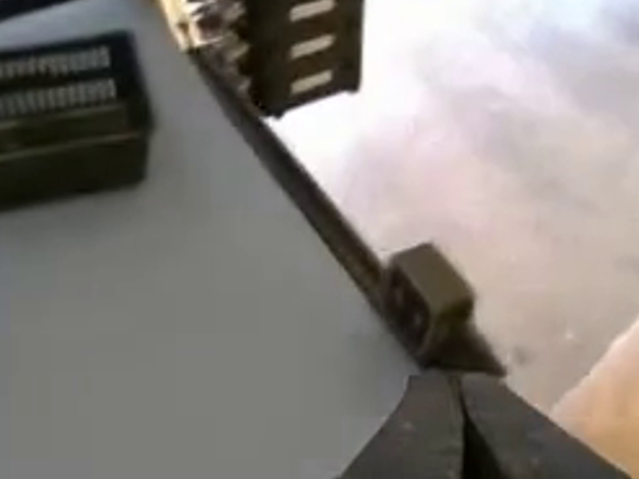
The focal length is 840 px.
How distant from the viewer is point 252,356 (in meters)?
0.464

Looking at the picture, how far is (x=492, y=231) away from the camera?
162.0 cm

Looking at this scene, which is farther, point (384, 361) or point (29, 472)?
point (384, 361)

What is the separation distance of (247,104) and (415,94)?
1344 millimetres

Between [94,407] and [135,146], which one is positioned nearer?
[94,407]

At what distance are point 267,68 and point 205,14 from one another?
3.31 inches

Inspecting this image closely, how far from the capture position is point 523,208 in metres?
1.666

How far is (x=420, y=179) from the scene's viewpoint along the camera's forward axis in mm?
1713

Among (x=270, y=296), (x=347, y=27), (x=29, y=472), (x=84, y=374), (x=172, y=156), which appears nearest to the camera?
(x=29, y=472)

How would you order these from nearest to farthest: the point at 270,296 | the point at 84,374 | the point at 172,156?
the point at 84,374, the point at 270,296, the point at 172,156

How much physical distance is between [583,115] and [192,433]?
1.630m

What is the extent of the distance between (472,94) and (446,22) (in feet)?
0.964

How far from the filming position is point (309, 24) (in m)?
0.826

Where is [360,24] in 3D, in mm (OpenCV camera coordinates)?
(43, -218, 860)

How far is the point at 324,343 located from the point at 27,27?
372 mm

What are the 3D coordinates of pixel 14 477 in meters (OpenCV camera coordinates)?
(-0.150, 0.117, 0.413)

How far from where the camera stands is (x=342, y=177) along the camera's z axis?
1.715 metres

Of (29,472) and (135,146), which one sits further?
(135,146)

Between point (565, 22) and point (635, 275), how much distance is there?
0.844 meters

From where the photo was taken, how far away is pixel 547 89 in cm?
193.6

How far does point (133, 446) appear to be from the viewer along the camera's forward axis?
0.426m

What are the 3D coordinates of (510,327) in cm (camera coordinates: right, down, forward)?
(34.0, 15.6, 146.9)

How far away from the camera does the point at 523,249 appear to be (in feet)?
5.216
